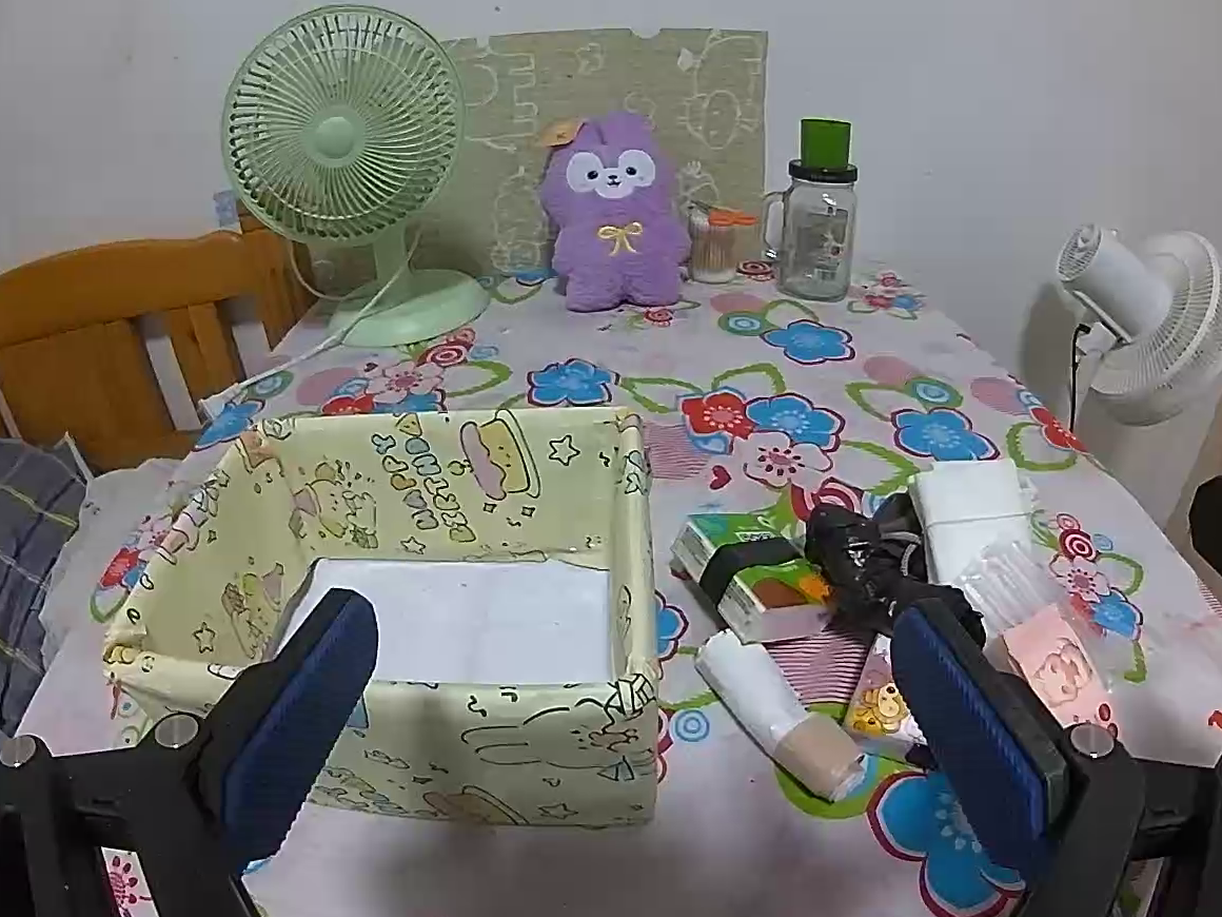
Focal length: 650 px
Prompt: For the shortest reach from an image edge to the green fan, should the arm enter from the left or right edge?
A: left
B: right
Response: A

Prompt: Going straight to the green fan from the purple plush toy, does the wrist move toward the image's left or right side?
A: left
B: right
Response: A

